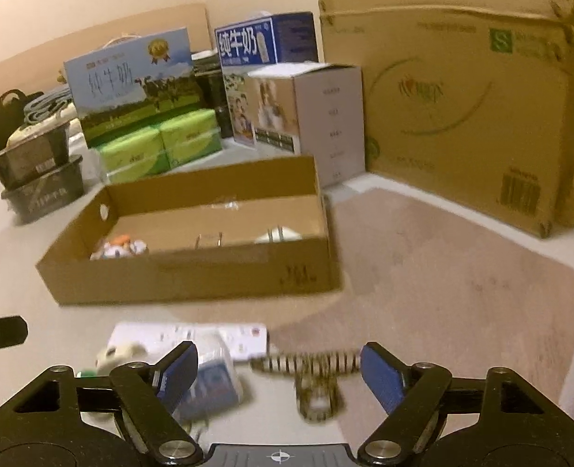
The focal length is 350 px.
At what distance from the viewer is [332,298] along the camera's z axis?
0.331 m

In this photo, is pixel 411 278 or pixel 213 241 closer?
pixel 411 278

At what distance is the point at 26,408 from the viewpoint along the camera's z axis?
2.29 inches

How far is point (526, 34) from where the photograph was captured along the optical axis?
0.891 ft

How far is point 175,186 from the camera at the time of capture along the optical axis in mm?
503

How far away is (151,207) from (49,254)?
19.4 centimetres

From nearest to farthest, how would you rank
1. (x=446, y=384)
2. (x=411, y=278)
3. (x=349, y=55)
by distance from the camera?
(x=446, y=384) < (x=411, y=278) < (x=349, y=55)

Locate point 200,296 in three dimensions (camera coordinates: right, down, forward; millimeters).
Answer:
(-87, 63, 343)

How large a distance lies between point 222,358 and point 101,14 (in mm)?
1896

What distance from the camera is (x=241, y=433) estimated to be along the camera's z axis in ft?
0.725

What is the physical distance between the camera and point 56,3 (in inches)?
46.48

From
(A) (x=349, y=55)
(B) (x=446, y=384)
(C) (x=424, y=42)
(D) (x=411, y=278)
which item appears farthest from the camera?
(A) (x=349, y=55)

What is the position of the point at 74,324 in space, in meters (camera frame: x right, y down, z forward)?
(-0.237, 0.097, 0.332)

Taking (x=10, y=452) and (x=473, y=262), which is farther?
(x=473, y=262)

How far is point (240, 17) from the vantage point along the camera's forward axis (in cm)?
154.3

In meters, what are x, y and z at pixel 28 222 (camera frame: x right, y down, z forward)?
(-0.551, -0.036, 0.604)

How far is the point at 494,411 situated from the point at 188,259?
0.290 metres

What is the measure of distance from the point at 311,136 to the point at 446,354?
1.116 feet

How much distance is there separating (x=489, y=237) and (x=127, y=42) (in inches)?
28.26

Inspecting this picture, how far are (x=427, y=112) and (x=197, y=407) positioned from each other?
438 millimetres

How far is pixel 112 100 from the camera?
0.615 meters

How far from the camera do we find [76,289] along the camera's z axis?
34.3cm

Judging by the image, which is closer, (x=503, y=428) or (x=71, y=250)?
(x=503, y=428)
